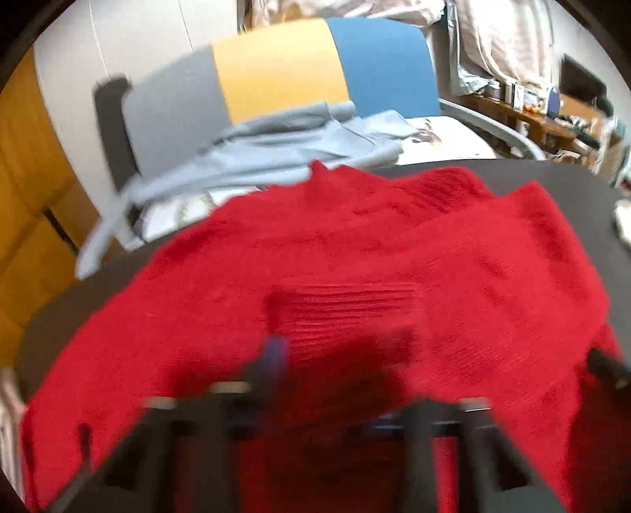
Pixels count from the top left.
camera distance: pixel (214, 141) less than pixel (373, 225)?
no

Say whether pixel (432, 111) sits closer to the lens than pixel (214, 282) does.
no

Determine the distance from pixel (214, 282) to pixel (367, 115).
75.6 cm

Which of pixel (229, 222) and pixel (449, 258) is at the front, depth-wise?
pixel (449, 258)

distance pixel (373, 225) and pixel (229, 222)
13.4 cm

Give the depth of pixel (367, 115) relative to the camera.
65.9 cm

